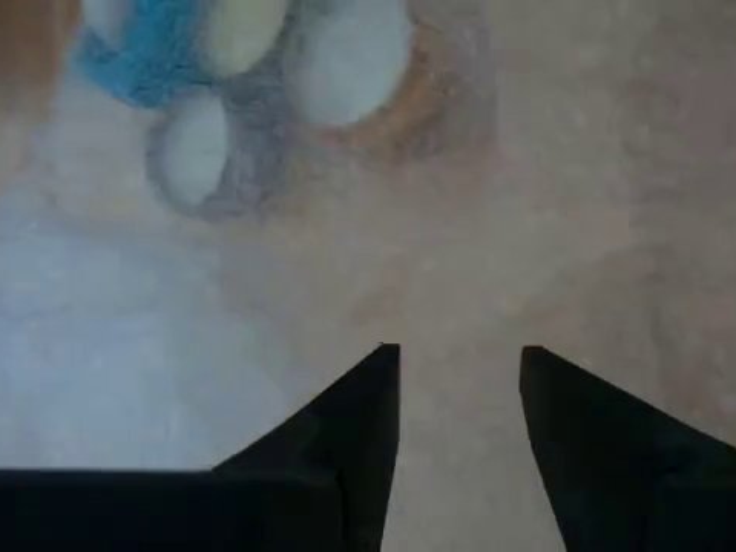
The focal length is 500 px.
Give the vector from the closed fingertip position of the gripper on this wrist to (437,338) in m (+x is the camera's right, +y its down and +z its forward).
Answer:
(0.009, 0.005, 0.092)

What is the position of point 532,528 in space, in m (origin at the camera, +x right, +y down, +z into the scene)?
(0.061, 0.093, 0.177)

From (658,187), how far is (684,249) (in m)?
0.023

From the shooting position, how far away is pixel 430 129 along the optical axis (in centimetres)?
20.6

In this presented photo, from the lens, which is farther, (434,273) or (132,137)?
(132,137)

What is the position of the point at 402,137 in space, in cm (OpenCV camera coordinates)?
(1.5, -5.9, 21.2)

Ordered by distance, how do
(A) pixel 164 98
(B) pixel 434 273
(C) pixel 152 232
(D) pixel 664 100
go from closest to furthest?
(D) pixel 664 100
(B) pixel 434 273
(A) pixel 164 98
(C) pixel 152 232

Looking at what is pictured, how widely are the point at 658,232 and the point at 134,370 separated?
0.906ft

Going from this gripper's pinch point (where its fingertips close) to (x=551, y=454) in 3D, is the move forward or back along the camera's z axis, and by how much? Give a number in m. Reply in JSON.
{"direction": "back", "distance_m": 0.023}

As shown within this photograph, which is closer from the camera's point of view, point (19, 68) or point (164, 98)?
point (164, 98)

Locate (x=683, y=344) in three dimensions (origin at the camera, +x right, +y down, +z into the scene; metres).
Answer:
(0.104, 0.022, 0.154)

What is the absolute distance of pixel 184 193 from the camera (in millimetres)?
237

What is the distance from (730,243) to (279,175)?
188mm

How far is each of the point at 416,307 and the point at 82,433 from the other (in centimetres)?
24.2

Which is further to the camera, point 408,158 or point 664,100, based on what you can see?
point 408,158

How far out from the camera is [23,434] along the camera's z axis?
0.356 meters

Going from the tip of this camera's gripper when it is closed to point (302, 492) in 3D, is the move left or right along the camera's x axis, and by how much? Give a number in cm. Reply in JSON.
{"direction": "left", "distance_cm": 2.6}

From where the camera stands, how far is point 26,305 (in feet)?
1.191

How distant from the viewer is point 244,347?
0.834ft

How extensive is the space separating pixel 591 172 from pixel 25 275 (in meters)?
0.375

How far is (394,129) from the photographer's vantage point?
21.4 cm

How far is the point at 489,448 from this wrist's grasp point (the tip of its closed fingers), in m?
0.095

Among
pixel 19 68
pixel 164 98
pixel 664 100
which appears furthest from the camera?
pixel 19 68

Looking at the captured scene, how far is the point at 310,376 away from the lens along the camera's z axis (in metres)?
0.233

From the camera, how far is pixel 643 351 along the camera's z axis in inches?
6.30

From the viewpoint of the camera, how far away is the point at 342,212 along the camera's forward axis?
22.5cm

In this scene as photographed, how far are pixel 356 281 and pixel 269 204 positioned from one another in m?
0.063
